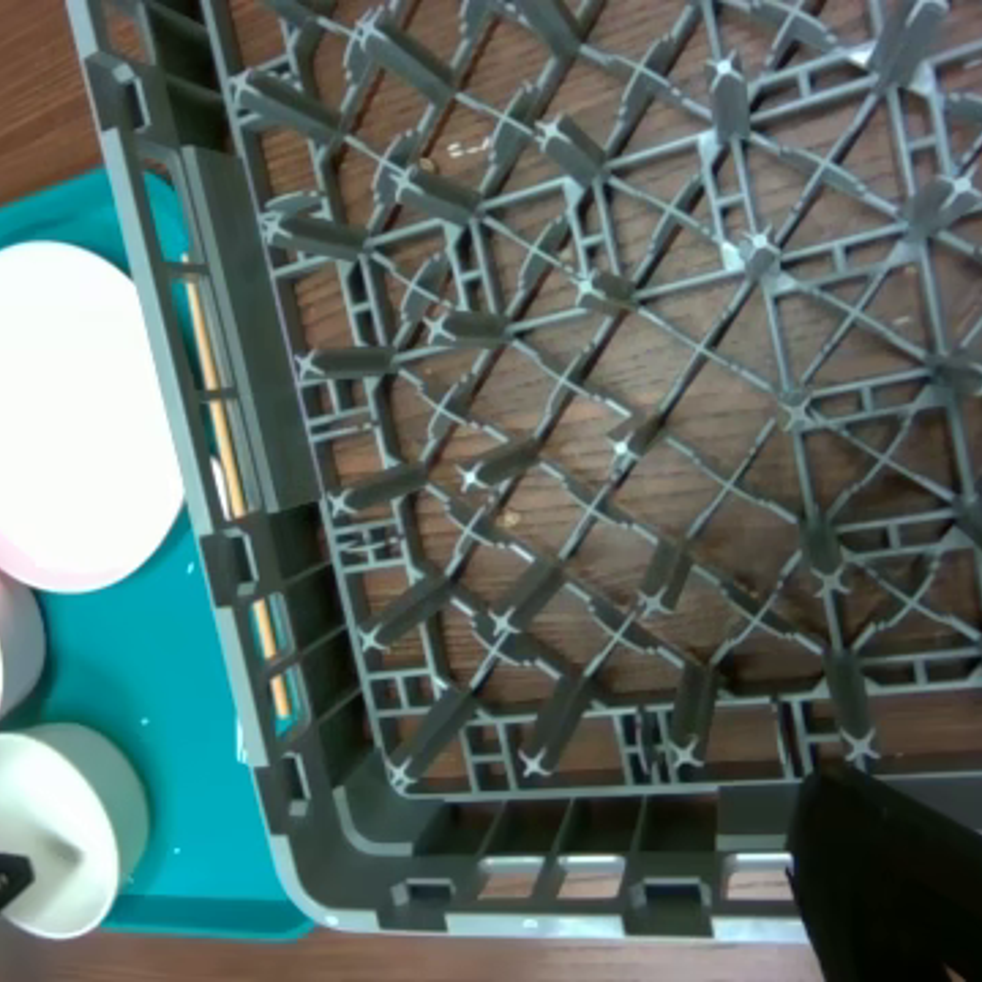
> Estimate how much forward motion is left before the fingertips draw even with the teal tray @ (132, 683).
Projected onto the approach axis, the distance from the fingertips to the teal tray @ (132, 683) comes to 334 millimetres.
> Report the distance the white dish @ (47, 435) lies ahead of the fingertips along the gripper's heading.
The fingertips would draw even with the white dish @ (47, 435) after a forward move of 375 millimetres.
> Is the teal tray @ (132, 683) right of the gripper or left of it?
Relative to the gripper, the teal tray @ (132, 683) is on the left.
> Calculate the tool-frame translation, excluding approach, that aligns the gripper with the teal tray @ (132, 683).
The sideways and vertical offset from the gripper's axis to the teal tray @ (132, 683) is 140 millimetres to the left and 235 millimetres down.
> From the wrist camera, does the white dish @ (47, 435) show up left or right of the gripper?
Relative to my fingers, the white dish @ (47, 435) is on my left.
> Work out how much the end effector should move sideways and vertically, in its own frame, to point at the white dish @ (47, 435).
In gripper coordinates, pointing the fingers straight at the white dish @ (47, 435) calls for a shift of 181 millimetres to the left and 102 millimetres down.
